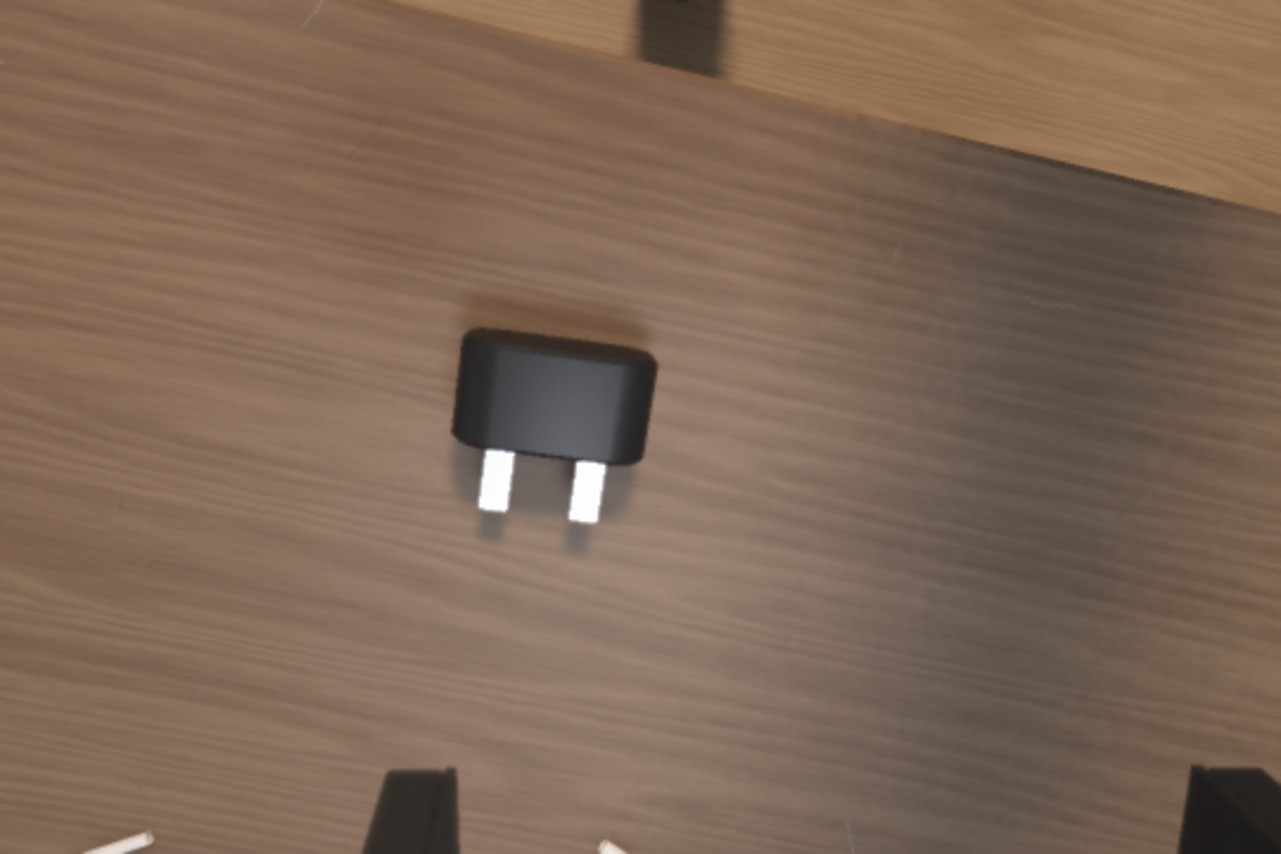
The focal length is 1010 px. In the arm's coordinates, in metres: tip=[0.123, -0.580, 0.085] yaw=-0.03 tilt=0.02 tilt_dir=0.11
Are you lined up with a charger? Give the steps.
Charger: pixel (551, 406)
Going straight down, the gripper lands at: (674, 495)
Offset right in the picture ≈ -0.031 m
Offset up in the picture ≈ 0.029 m
Picture right, in the arm's axes = (cos(yaw), sin(yaw)) = (cos(-0.03), sin(-0.03)) = (1.000, -0.030)
Picture up, in the arm's axes = (-sin(yaw), cos(yaw)) = (0.030, 1.000)
Move = offset right · picture right + offset up · picture up = -0.031 · (1.000, -0.030) + 0.029 · (0.030, 1.000) = (-0.030, 0.030) m
New position = tip + move = (0.123, -0.580) + (-0.030, 0.030) = (0.093, -0.550) m
Length of the move = √((-0.030)² + 0.030²) = 0.042 m
Lined up (within 0.02 m)? 0.042 ≥ 0.02, so no
